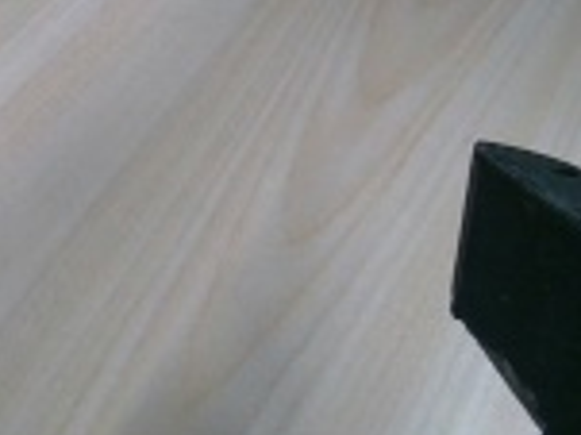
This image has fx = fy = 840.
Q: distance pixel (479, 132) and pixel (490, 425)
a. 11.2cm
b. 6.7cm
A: b
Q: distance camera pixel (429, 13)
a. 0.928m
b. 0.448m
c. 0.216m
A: c
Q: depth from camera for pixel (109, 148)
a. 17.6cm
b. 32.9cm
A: a
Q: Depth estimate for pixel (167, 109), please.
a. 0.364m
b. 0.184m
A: b
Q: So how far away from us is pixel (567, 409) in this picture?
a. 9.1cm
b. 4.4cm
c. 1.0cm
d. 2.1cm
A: a
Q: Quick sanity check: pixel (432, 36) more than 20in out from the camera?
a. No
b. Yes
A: a
